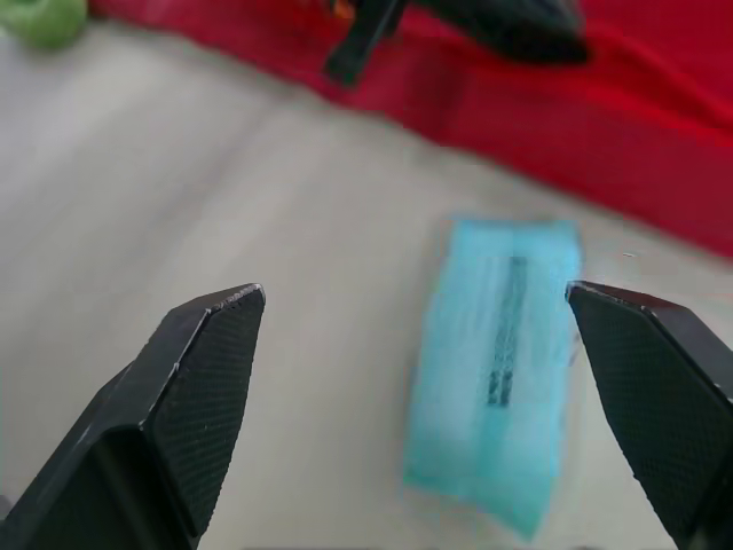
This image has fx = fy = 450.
**Give an estimate of the distance between the surface at (395, 392) and the surface at (582, 48). Use centimetres.**
About 14.8 cm

**Distance from camera to the blue packet at (499, 367): does it exceed 6 cm?**
Yes

**How far from the blue packet at (499, 367) is the surface at (388, 293)? Use centimetres.**
About 4.9 cm

**When you look at this picture and think about how far things are from the camera, which would you say is nearer, the surface at (388, 293) or the surface at (438, 114)?**
The surface at (388, 293)

**How far from the camera would you say the surface at (582, 48) is? Use centimetres.**
About 17.0 cm

**When you look at this picture and think about how far things are from the camera, which would you say is nearer, the surface at (692, 517) or the surface at (470, 252)?**
The surface at (692, 517)

